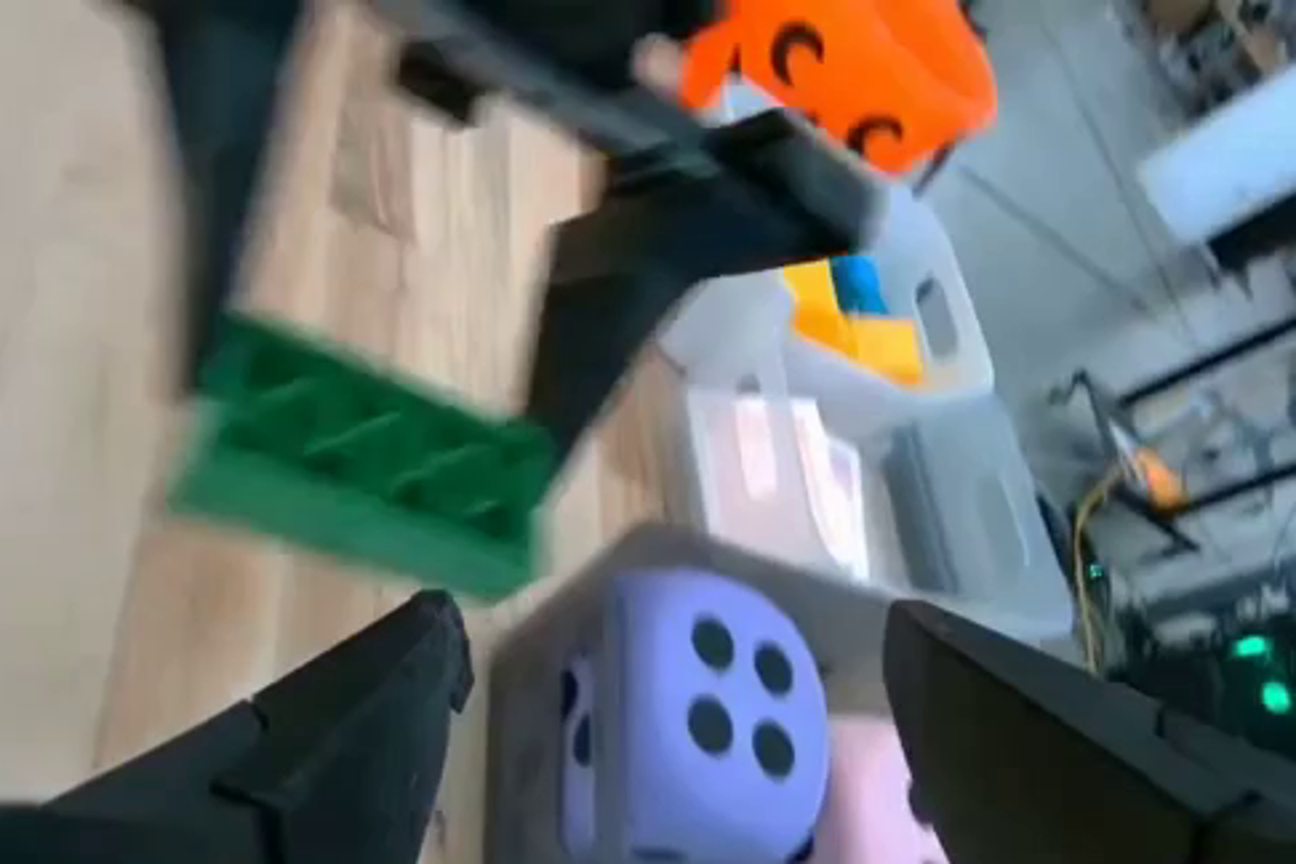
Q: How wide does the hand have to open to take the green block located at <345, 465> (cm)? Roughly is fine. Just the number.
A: 3
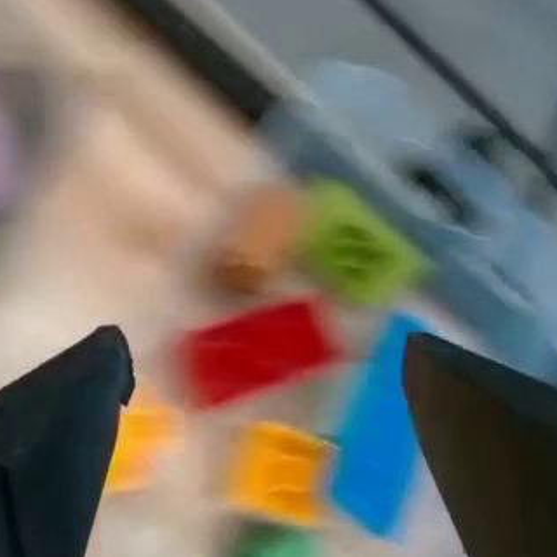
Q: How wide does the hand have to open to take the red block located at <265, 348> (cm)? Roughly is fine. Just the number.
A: 3
